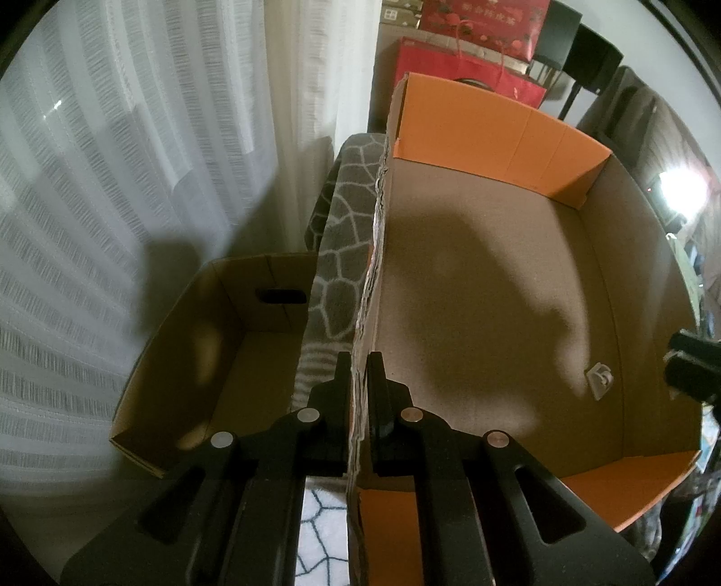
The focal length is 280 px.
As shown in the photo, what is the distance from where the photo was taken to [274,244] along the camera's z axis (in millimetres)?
419

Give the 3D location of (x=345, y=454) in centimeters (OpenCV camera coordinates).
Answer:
(-0.4, 4.3, 6.5)

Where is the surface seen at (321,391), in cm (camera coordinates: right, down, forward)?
(-1.3, 3.4, 8.9)

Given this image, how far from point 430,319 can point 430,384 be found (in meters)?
0.042

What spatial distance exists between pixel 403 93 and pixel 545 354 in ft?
0.762

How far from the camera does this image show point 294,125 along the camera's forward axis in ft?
0.833

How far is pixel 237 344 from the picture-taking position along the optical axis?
429 mm

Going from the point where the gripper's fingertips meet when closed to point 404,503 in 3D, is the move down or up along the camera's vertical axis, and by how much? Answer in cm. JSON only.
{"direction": "down", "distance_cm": 8.1}

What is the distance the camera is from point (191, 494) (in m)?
0.047

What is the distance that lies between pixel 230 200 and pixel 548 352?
14.71 inches

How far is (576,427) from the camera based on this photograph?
0.140 meters

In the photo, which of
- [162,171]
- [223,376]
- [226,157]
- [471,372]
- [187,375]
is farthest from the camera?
[223,376]

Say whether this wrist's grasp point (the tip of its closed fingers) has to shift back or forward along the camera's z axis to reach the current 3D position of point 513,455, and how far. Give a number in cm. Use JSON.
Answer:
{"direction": "back", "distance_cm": 7.4}

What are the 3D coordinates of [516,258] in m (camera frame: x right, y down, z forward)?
(0.130, -0.027, 0.204)

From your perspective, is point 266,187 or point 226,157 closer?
point 226,157

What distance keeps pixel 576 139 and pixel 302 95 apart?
0.903ft

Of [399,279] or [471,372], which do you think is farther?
[399,279]

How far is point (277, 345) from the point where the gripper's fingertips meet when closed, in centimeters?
33.6

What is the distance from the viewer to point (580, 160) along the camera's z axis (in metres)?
0.197

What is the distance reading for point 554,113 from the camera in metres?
0.731

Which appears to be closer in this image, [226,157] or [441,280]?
[441,280]

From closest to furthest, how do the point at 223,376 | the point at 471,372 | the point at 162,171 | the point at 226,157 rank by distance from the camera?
1. the point at 471,372
2. the point at 162,171
3. the point at 226,157
4. the point at 223,376

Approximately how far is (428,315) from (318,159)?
0.229m

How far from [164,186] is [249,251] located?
0.620ft

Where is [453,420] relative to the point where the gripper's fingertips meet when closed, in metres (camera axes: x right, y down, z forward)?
(0.056, 0.041, 0.015)

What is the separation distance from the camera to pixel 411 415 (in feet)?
0.249

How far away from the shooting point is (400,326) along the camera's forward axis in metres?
0.171
